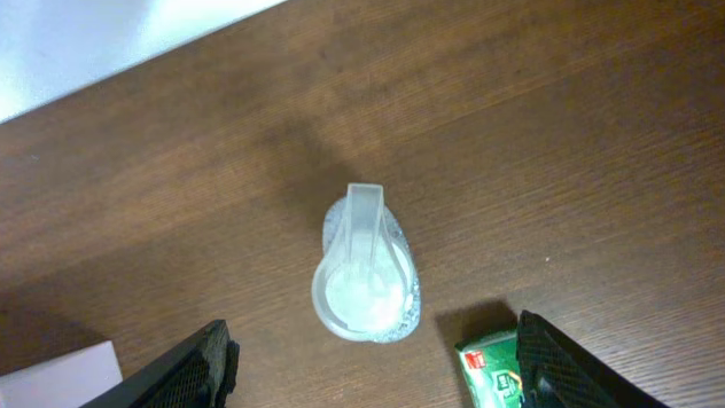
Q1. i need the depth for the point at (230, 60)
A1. Somewhere near 31.7 cm.

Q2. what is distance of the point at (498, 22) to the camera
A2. Roughly 29.7 cm.

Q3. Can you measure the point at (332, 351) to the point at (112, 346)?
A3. I get 19.3 cm.

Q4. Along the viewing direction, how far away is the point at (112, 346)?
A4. I'd estimate 31.7 cm.

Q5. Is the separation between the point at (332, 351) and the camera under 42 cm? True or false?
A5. true

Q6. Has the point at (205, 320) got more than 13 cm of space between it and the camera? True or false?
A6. true

